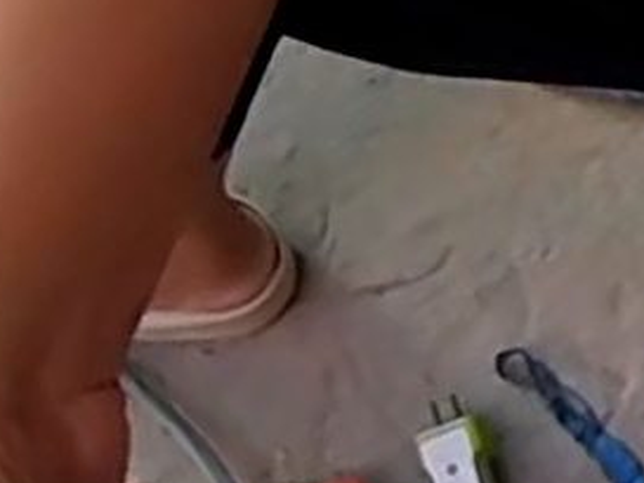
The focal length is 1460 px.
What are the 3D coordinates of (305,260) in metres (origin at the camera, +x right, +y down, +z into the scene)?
(-0.009, 0.010, 0.837)

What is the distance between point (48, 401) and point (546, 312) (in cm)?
52.8

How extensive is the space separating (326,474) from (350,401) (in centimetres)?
4.2

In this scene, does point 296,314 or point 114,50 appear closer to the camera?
point 114,50

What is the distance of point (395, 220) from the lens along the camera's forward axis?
84.1 centimetres

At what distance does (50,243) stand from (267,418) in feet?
1.659

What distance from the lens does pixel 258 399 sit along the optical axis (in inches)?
32.17

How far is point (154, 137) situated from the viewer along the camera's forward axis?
33.2cm

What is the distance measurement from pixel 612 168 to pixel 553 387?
0.135 m

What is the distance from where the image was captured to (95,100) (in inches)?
12.70

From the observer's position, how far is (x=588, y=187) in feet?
2.746

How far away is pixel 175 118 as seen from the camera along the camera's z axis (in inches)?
13.15

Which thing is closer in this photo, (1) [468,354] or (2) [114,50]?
(2) [114,50]

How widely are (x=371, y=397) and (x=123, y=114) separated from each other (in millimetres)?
502

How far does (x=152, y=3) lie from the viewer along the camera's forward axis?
1.075 ft

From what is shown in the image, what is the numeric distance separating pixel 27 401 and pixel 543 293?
0.537 metres

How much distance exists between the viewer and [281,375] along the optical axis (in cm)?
82.1

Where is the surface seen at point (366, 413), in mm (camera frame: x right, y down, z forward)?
(25, 94, 806)

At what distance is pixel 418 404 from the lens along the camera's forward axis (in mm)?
799

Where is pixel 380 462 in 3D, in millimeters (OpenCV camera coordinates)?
(32, 118, 787)
